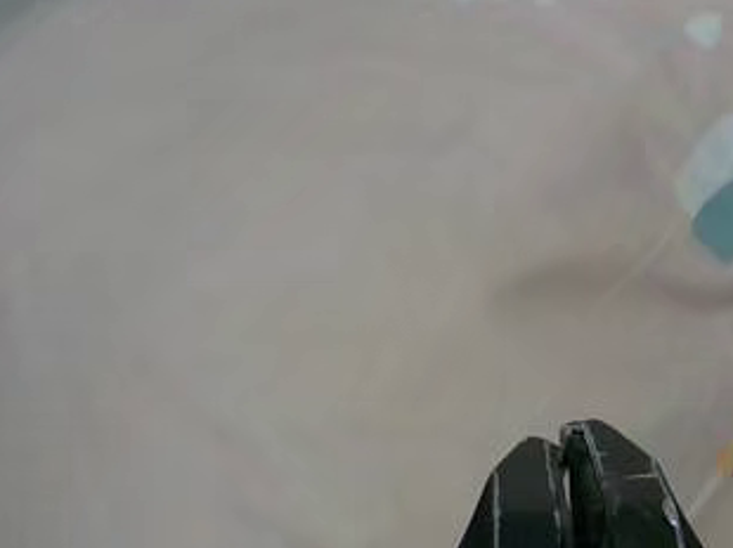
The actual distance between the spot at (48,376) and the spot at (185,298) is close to 4.6 cm.
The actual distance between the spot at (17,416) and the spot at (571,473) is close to 23.3 cm.
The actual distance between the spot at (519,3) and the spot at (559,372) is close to 12.3 cm.
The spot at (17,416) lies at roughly 29.3 cm from the camera.
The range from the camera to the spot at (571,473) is 9.5 cm.
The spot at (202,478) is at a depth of 26.2 cm.
